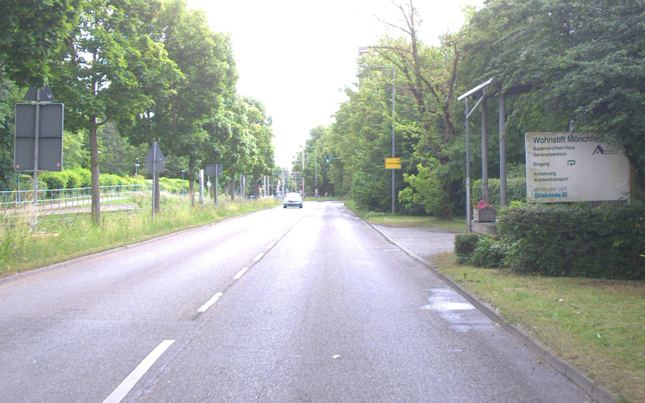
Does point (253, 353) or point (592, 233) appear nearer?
point (253, 353)

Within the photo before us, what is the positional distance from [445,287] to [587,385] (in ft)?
33.7

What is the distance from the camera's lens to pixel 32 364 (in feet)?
36.6

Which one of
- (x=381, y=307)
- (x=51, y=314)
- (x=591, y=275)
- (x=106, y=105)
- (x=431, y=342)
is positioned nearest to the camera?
(x=431, y=342)

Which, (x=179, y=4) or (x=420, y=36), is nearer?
(x=179, y=4)

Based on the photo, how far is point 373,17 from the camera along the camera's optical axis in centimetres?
5525

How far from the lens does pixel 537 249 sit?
66.4 ft

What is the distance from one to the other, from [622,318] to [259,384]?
5409 millimetres

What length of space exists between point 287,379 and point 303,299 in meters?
7.51

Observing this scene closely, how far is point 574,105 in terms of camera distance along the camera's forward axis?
20.2 meters

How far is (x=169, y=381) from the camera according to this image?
1029 centimetres

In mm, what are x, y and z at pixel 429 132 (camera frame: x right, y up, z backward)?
(4767, 3037, -55839)

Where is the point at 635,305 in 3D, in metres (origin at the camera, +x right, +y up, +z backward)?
(3.81, -1.25, -15.26)

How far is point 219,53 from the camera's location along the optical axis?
4842 cm

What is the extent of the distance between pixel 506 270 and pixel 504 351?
395 inches

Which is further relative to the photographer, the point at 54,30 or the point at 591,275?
the point at 54,30

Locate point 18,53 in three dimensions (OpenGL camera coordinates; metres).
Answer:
(-6.17, 2.98, -25.51)

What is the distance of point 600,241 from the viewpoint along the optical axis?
66.7 feet

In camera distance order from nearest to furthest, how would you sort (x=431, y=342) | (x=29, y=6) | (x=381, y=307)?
1. (x=431, y=342)
2. (x=381, y=307)
3. (x=29, y=6)

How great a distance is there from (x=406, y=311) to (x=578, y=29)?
7634mm

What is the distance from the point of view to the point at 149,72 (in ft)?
124

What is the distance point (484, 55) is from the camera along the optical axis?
52.7 m

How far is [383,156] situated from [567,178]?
5159 cm
